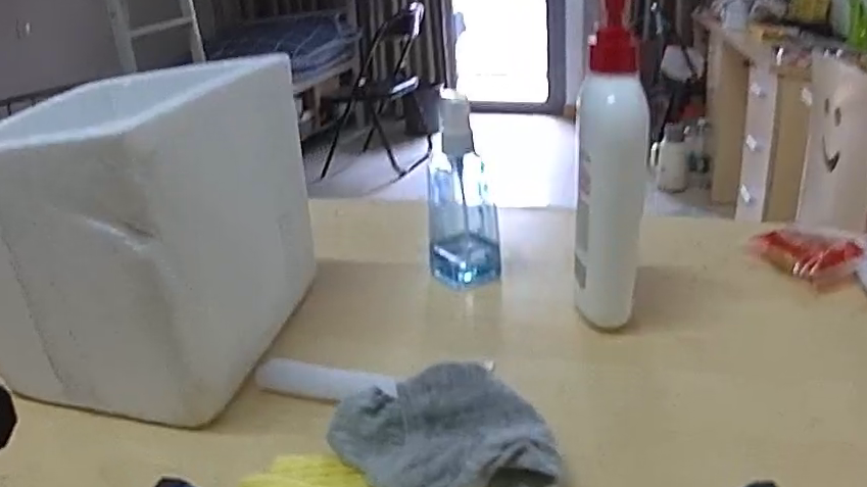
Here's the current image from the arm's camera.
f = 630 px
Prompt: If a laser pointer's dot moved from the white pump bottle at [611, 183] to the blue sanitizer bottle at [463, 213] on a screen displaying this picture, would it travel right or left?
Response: Left.

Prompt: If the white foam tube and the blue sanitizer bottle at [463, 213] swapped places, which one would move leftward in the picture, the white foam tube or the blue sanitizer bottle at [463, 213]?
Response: The blue sanitizer bottle.

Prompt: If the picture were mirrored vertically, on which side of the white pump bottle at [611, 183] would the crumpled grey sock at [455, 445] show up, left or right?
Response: Left.

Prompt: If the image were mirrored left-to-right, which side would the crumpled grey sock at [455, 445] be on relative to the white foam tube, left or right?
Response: Left.

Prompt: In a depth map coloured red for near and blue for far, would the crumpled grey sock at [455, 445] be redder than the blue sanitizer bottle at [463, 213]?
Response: Yes.

